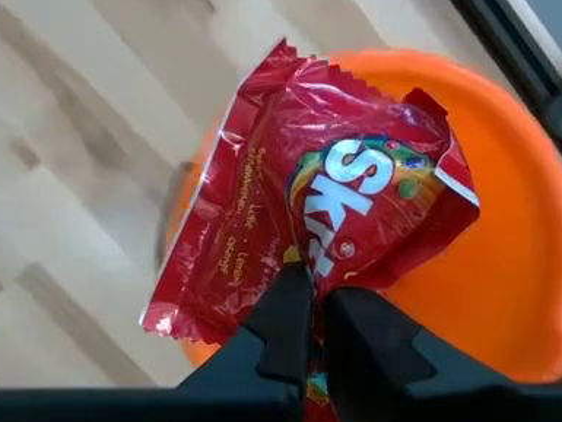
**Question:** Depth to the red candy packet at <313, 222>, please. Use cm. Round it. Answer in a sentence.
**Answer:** Along the camera's viewing axis, the red candy packet at <313, 222> is 10 centimeters out.

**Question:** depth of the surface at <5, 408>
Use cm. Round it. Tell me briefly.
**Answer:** The depth of the surface at <5, 408> is 3 centimeters.

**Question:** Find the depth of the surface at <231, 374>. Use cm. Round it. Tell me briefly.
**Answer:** The surface at <231, 374> is at a depth of 6 centimeters.

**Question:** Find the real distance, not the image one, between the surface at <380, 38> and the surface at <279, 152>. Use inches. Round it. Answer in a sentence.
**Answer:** The direct distance between the surface at <380, 38> and the surface at <279, 152> works out to 9 inches.

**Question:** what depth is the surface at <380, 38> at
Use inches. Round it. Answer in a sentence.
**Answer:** The distance between the lens and the surface at <380, 38> is 12 inches.

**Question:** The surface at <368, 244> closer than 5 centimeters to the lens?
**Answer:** no

